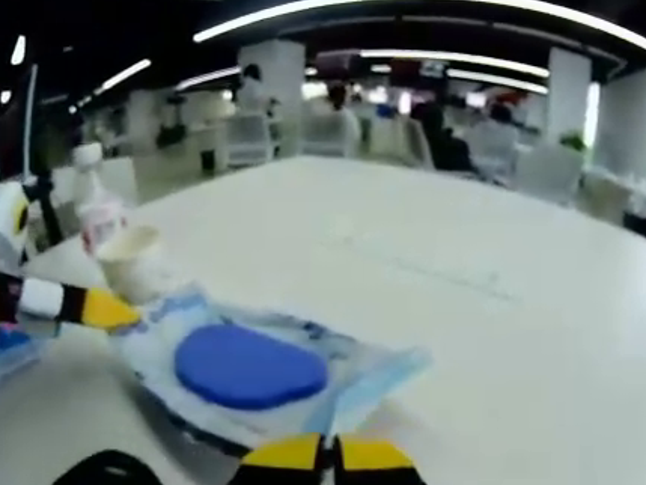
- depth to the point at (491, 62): 424 centimetres
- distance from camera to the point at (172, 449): 15 centimetres
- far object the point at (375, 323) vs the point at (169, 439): the point at (375, 323)
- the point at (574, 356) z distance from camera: 22 centimetres
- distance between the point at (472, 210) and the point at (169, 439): 61 centimetres
